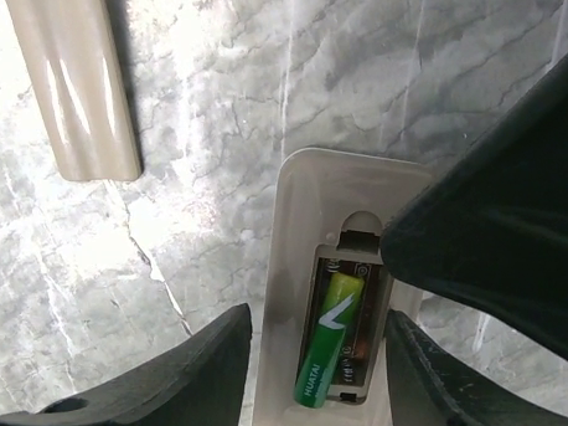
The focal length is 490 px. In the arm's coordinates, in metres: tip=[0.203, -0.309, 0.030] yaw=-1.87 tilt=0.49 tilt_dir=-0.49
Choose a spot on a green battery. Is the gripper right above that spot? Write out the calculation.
Green battery: at (344, 294)
Where the gripper would land: (319, 319)
Gap right in the picture ≈ 0.008 m
Gap up in the picture ≈ 0.009 m
Picture right, in the arm's axes = (cos(yaw), sin(yaw)) = (cos(-1.87), sin(-1.87)) = (-0.295, -0.956)
Picture up, in the arm's axes = (-sin(yaw), cos(yaw)) = (0.956, -0.295)
Move = gap right × picture right + gap up × picture up = 0.008 × (-0.295, -0.956) + 0.009 × (0.956, -0.295) = (0.006, -0.010) m
New position = tip + move = (0.203, -0.309) + (0.006, -0.010) = (0.209, -0.319) m
Distance to move = √(0.006² + (-0.010)²) = 0.012 m
Lined up (within 0.02 m)? 0.012 < 0.02, so yes
